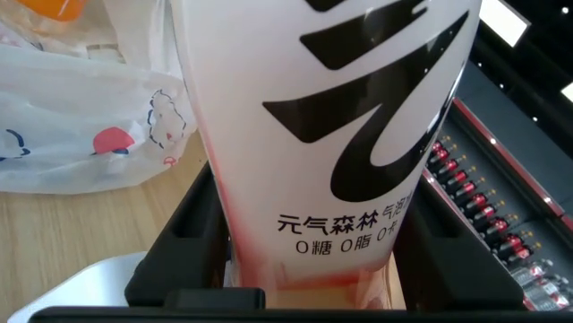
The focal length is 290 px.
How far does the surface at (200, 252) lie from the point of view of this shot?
I'd say 2.9 inches.

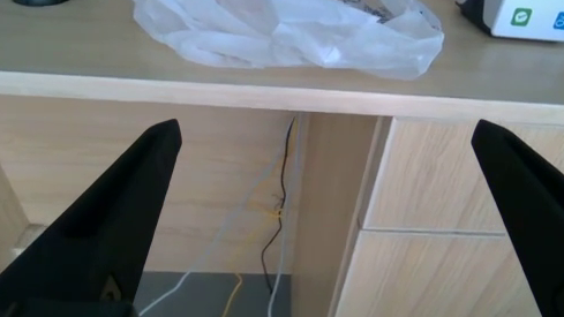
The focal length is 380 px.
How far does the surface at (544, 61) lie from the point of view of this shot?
I'd say 12.5 inches.

